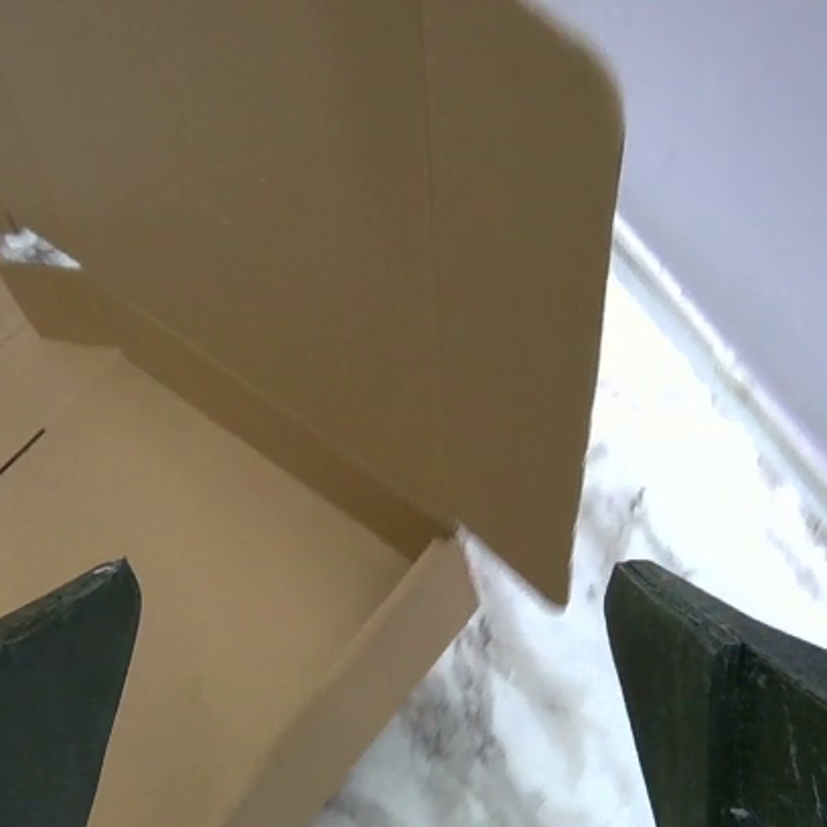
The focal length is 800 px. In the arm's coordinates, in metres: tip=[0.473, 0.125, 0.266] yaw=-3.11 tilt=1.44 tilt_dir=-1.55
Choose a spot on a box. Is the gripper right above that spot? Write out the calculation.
Box: pixel (329, 201)
Where the gripper would land: (361, 811)
Error right in the image ≈ -0.011 m
Error up in the image ≈ 0.097 m
Image right, in the arm's axes = (cos(yaw), sin(yaw)) = (cos(-3.11), sin(-3.11)) = (-1.000, -0.032)
Image up, in the arm's axes = (-sin(yaw), cos(yaw)) = (0.032, -1.000)
Move = error right × image right + error up × image up = -0.011 × (-1.000, -0.032) + 0.097 × (0.032, -1.000) = (0.014, -0.097) m
Goal = tip + move = (0.473, 0.125) + (0.014, -0.097) = (0.487, 0.028) m
Length of the move = √(0.014² + (-0.097)²) = 0.098 m
Lined up (within 0.02 m)? 0.098 ≥ 0.02, so no
